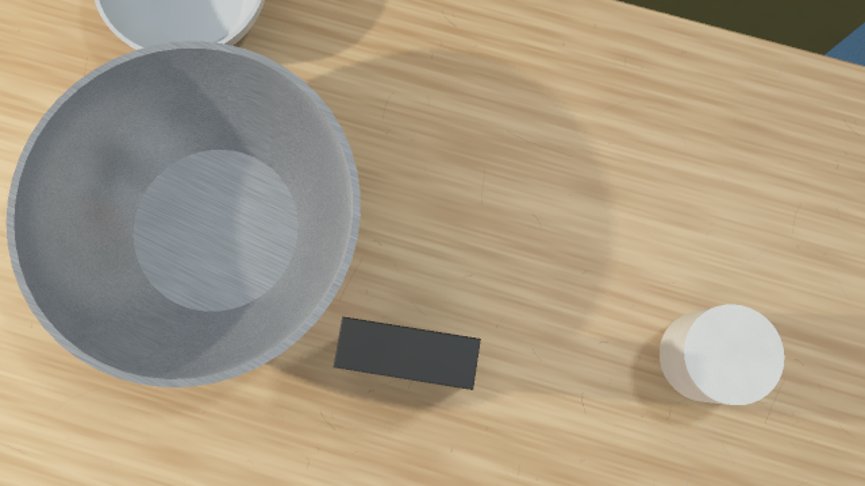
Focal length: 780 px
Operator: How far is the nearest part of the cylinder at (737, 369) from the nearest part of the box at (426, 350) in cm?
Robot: 11.6cm
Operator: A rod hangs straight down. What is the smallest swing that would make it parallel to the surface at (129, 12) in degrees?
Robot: 36 degrees
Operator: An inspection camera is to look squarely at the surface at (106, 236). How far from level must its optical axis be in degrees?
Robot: 43 degrees
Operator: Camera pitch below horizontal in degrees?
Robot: 81 degrees
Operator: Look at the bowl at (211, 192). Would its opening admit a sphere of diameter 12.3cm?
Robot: yes
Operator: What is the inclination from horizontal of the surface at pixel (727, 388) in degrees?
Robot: 0 degrees
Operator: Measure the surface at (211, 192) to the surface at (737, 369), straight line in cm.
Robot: 32.9cm
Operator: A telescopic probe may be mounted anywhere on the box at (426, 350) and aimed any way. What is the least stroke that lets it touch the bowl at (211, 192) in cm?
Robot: 1.3cm
